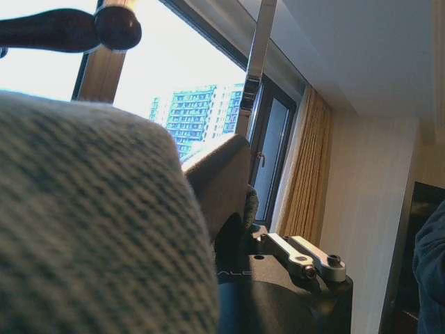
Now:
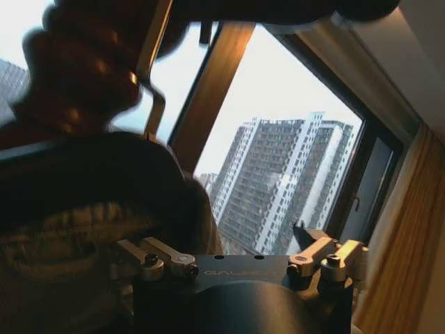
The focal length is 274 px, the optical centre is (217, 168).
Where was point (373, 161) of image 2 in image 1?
[272, 120]
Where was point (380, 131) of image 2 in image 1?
[275, 92]
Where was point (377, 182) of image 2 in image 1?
[278, 138]
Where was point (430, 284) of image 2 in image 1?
[324, 216]
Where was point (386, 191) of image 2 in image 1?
[287, 145]
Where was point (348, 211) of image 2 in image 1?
[257, 167]
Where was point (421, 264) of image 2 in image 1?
[316, 202]
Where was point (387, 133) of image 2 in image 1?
[282, 93]
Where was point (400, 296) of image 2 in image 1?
[303, 230]
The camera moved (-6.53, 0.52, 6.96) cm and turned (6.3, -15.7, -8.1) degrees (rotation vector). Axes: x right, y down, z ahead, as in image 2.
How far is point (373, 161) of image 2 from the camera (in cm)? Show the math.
Match in image 1: (272, 120)
Lens distortion: small
With the camera's turn undone = (272, 120) rotated by (-6.3, 15.7, 8.1) degrees = (360, 162)
Disparity in x = 360 - 373 = -13 px
Pixels from centre = 360 - 217 = 143 px
Depth = (focal length * move right - pixels from centre * move ahead) / disparity = (274 * (-6.53) - 143 * 6.96) / (-13) = (-1789.22 - 995.28) / (-13) = -2784.5 / (-13) = 214.2 cm
